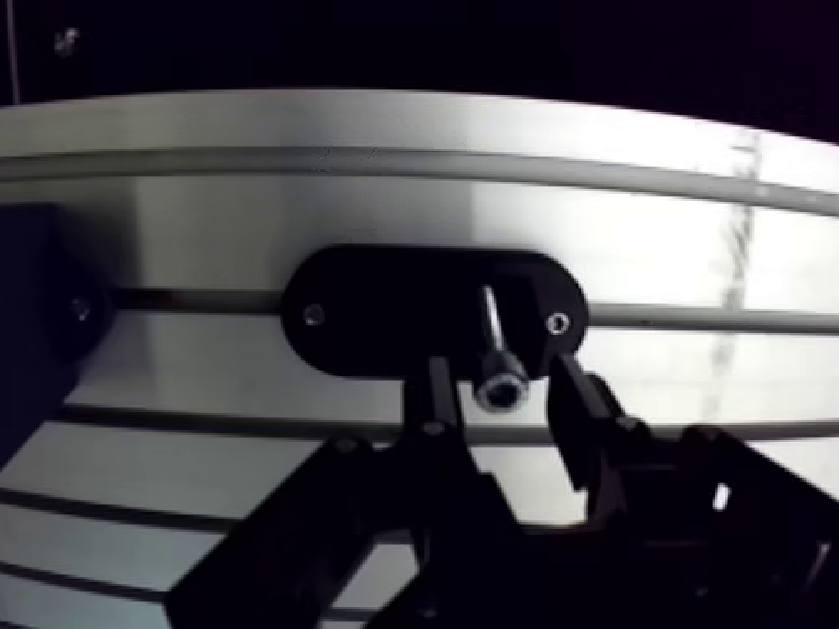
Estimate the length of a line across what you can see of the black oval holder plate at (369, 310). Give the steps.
Physical size ≈ 10.3 cm
Opposite edges: (281, 309), (586, 319)
Size in the image = √((586 - 281)² + (319 - 309)²) = 305 px
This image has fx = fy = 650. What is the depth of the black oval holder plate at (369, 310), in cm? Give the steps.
Depth = focal length × physical size / size in the image = 650 × 10.3 / 305 = 22.0 cm
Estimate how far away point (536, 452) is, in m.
0.24
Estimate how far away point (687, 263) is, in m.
0.22
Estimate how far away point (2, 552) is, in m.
0.27
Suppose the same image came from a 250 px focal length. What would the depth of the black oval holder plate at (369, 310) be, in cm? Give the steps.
Depth = focal length × physical size / size in the image = 250 × 10.3 / 305 = 8.4 cm
